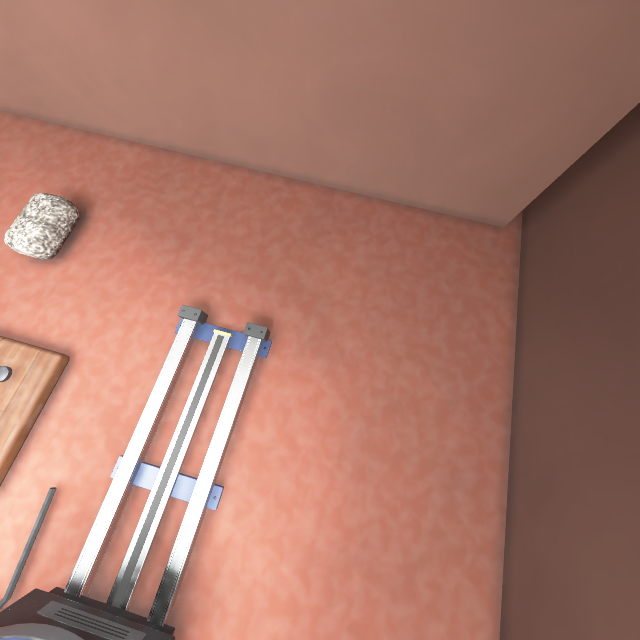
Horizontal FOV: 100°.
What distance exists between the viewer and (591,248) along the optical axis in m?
0.717

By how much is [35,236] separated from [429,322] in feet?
4.517

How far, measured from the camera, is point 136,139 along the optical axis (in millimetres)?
1130

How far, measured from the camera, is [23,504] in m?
0.753

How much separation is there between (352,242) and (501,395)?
73.2cm

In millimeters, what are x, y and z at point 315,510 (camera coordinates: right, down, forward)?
(-13, 546, 761)

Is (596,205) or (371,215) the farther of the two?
(371,215)

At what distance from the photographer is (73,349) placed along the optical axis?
0.882m

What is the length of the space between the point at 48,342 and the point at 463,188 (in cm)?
151.4

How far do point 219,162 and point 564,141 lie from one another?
117.4cm

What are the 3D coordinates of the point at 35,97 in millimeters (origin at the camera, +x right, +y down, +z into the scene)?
(-1138, -890, 1062)

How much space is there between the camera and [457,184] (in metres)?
0.929

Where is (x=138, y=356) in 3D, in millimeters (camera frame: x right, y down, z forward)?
(-601, 121, 879)

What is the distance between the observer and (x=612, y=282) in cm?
63.7

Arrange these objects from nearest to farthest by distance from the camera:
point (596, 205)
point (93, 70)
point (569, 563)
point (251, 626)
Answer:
1. point (569, 563)
2. point (251, 626)
3. point (596, 205)
4. point (93, 70)

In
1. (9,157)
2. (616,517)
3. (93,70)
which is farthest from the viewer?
(9,157)

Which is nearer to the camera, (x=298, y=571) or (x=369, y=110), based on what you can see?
(x=298, y=571)

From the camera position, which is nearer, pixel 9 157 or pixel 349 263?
pixel 349 263

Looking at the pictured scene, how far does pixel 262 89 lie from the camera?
0.804 metres

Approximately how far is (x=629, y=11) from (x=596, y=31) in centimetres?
4.3

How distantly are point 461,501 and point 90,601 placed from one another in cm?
100.6

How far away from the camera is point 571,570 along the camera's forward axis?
56.3cm

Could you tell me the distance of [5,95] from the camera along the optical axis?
3.589ft
